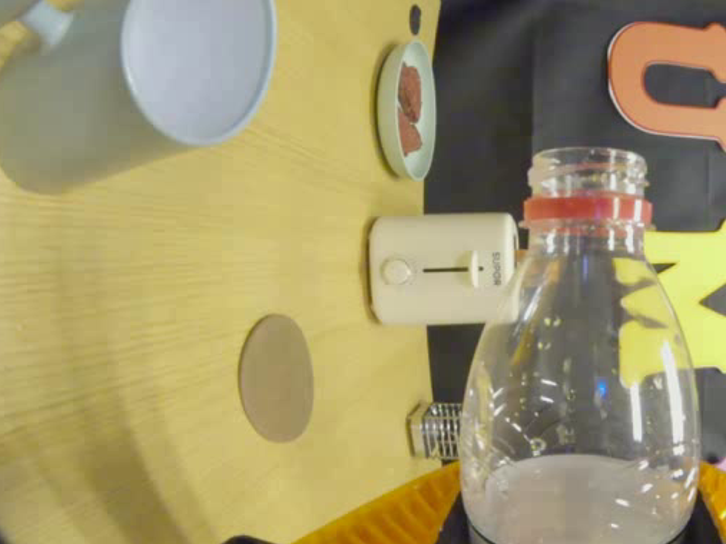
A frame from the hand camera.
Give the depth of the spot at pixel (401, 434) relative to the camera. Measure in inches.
About 23.1 inches
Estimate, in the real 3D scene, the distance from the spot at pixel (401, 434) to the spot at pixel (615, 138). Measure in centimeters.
About 67.8 centimeters
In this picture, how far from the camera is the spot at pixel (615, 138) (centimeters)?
About 73.0 centimeters
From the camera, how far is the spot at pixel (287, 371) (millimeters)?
About 355 millimeters
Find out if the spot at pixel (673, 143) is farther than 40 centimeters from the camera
Yep
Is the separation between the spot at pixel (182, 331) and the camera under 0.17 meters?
Nope
